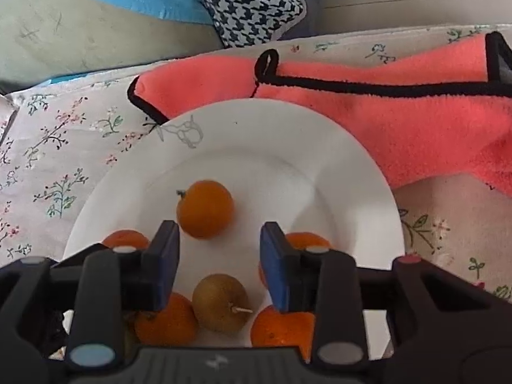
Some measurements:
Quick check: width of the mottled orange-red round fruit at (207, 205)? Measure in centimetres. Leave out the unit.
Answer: 3.0
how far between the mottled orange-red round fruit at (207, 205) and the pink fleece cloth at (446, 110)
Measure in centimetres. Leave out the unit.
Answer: 12.6
